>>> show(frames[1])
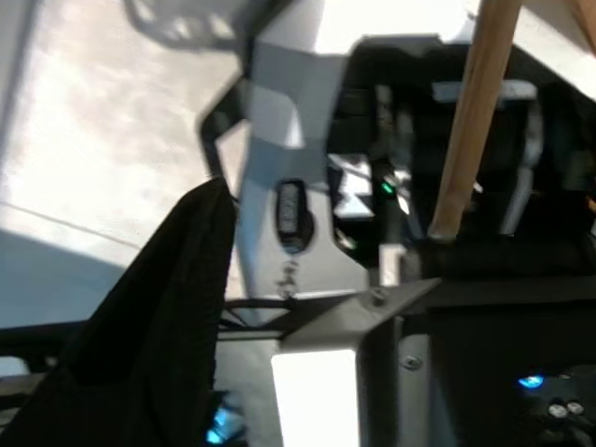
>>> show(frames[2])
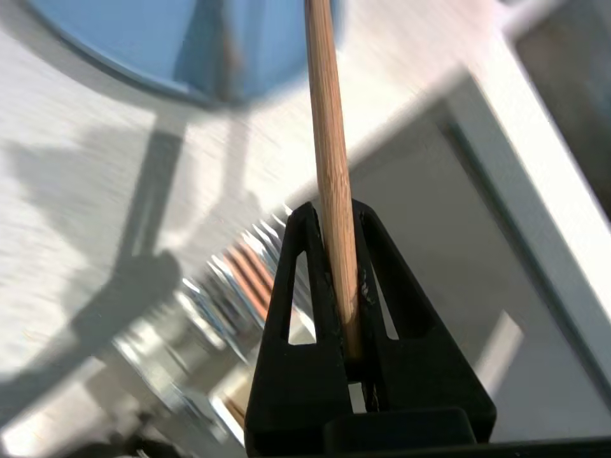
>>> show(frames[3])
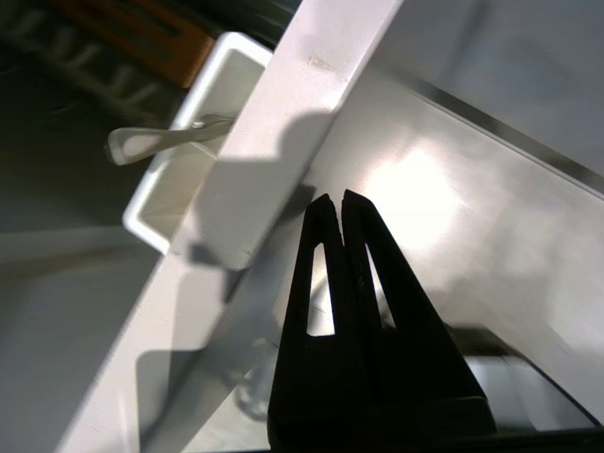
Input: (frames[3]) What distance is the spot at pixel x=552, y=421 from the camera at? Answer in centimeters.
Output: 56.5 centimeters.
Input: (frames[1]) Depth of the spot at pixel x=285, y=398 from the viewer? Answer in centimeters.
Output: 39.5 centimeters.
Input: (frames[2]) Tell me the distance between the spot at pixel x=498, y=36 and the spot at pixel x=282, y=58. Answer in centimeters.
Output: 31.8 centimeters.
